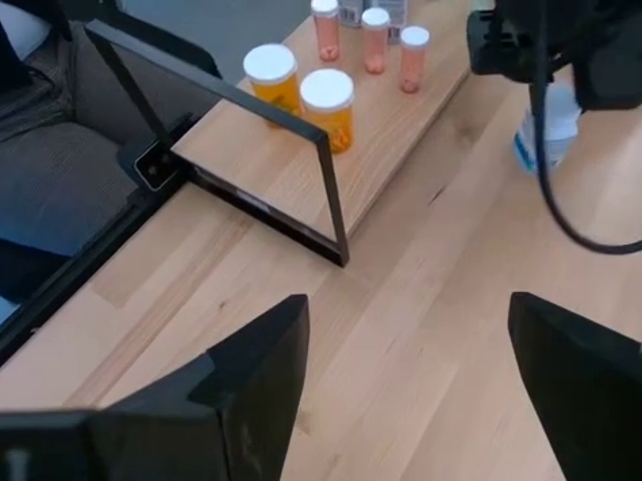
If the orange medicine bottle at x=414, y=34 tows the white bottle at x=561, y=106 behind it, which way is the pair heading in the image, left or right?
A) left
B) right
A
In image pixels, stepping by dx = x of the white bottle at x=561, y=106 minus x of the orange medicine bottle at x=414, y=34 moves you which way, right or left?
A) right
B) left
A
I want a half-size crop that includes the black frame bar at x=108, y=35. Which half do I discard, right or left?
A) left
B) right
B
Should the camera swing left or right to bring the black frame bar toward the centre of the view?
A) left
B) right
A
